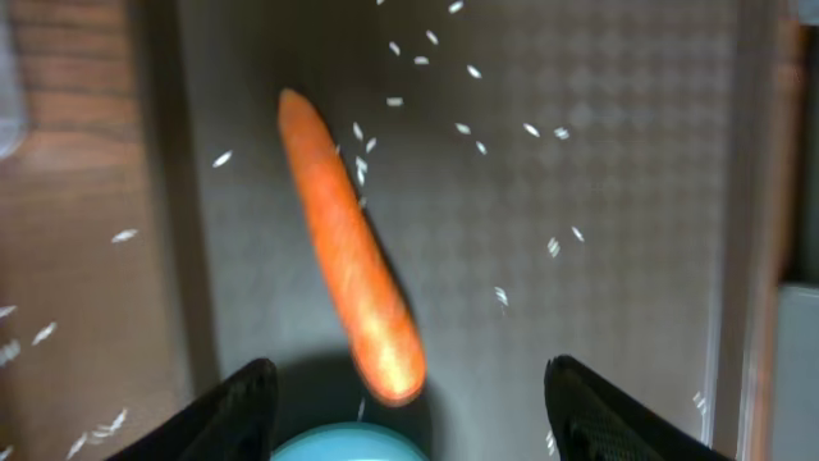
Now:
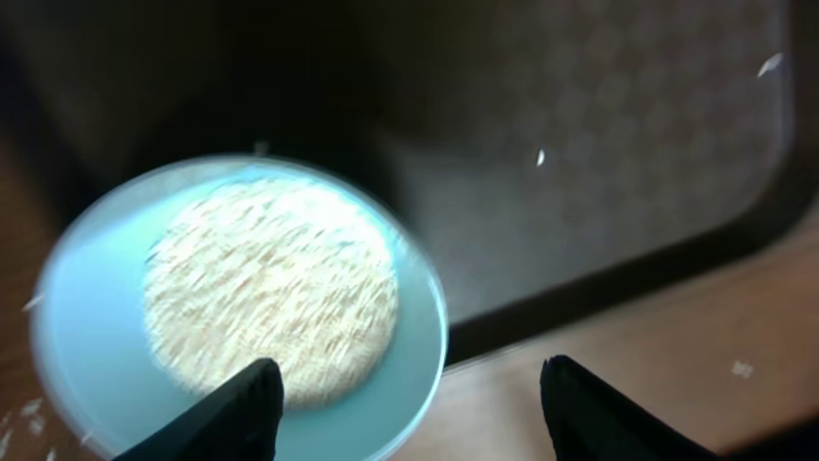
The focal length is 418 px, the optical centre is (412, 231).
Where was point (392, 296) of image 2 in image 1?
out of view
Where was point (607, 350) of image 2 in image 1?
out of view
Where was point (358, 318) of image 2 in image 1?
out of view
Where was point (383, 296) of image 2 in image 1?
out of view
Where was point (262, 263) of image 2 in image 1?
out of view
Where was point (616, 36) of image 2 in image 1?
[610, 374]
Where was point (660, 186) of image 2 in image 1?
out of view
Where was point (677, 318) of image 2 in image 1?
out of view
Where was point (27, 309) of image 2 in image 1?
out of view
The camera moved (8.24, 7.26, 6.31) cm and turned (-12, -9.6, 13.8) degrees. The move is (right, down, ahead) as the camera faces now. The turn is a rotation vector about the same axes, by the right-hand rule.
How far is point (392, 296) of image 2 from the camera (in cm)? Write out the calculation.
Same point in image 1: out of view, so can't triangulate
Depth by eye ≈ 16.5 cm
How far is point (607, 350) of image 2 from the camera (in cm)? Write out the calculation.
Same point in image 1: out of view, so can't triangulate
Depth by eye ≈ 19.9 cm
